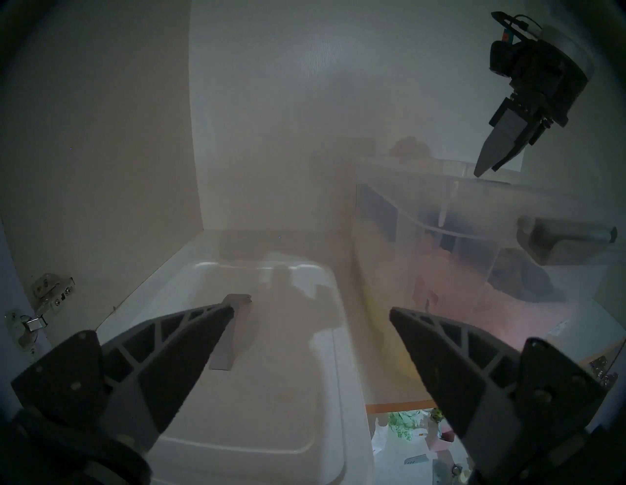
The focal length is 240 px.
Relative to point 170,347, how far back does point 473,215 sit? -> by 68 mm
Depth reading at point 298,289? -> Close to 403 mm.
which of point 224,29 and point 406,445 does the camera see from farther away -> Point 406,445 is deeper.
